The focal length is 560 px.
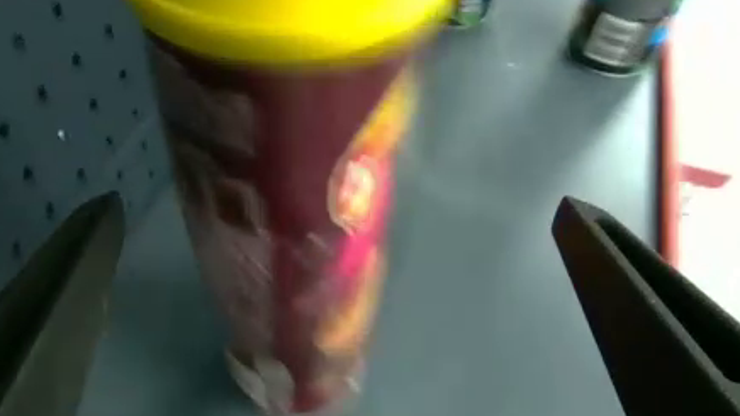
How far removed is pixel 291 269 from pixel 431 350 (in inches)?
5.61

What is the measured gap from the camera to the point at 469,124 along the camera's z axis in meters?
0.386

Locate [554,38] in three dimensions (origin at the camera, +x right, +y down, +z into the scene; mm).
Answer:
(140, -130, 456)

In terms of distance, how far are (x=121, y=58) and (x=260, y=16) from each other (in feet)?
0.674

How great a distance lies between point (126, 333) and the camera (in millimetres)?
266

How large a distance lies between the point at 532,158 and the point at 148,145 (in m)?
0.234

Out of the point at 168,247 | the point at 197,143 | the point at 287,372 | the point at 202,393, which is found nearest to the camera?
the point at 197,143

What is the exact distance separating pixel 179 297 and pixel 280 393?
0.100 metres

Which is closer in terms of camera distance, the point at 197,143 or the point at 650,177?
the point at 197,143

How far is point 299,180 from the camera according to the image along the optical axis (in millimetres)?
126

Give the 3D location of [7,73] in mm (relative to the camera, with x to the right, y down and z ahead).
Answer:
(-139, -52, 201)

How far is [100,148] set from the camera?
26.6cm

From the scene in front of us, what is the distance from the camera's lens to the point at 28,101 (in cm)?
21.3

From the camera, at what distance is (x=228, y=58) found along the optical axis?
10.0 cm

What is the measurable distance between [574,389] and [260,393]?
14.4cm

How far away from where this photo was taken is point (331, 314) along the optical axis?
0.176 meters

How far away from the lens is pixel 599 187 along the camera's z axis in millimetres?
348

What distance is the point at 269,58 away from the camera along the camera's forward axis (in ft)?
0.326

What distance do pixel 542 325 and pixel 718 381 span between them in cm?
20.8

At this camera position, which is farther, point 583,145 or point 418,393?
point 583,145

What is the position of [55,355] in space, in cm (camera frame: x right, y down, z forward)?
(-4.9, 2.3, 8.0)

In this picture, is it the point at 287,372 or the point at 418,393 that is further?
the point at 418,393

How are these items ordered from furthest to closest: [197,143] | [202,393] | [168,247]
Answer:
[168,247] > [202,393] > [197,143]
